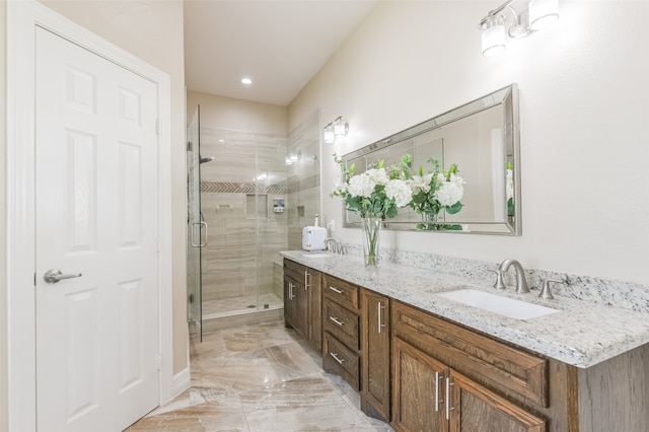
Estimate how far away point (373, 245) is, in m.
2.104
